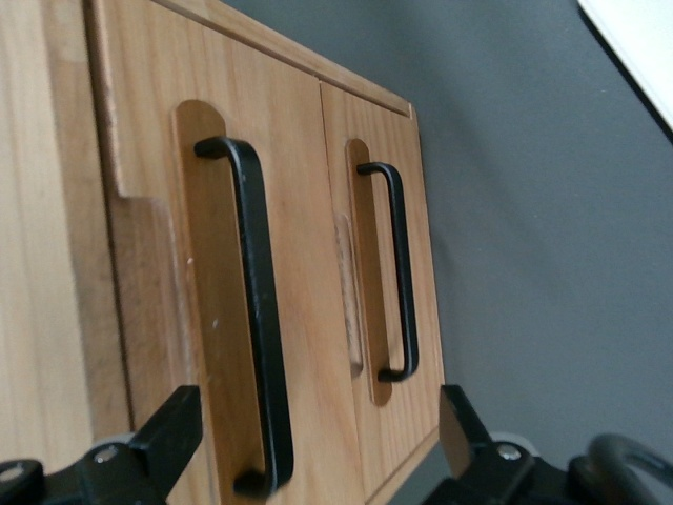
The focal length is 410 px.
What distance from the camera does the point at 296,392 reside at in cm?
23.3

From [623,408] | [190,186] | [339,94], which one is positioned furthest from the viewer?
[623,408]

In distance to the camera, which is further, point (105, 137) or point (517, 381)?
point (517, 381)

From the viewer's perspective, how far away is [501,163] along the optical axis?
37.7cm

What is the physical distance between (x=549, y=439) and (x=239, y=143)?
0.39 metres

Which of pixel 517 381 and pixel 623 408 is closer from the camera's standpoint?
pixel 623 408

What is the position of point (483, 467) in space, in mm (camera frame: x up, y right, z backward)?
(-48, 31, -89)

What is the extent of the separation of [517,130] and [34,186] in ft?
1.18

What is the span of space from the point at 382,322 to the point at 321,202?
0.368ft

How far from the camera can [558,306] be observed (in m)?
0.36

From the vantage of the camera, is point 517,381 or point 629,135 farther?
point 517,381

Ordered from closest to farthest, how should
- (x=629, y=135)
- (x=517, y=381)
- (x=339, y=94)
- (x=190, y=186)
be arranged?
1. (x=190, y=186)
2. (x=339, y=94)
3. (x=629, y=135)
4. (x=517, y=381)

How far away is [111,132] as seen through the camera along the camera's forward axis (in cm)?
16.1

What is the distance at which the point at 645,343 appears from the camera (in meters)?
0.33

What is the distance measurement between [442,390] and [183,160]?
14.6cm

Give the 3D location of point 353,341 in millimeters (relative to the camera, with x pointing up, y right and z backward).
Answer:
(-62, 9, -287)

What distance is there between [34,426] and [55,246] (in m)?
0.08

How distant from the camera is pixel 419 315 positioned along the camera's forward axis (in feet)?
1.23

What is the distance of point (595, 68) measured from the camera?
327mm

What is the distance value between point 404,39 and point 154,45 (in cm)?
31.2

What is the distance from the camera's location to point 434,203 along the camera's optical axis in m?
0.42

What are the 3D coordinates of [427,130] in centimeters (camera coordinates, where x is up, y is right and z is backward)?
(12.5, 8.8, -41.3)

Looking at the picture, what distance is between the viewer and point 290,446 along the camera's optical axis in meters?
0.19
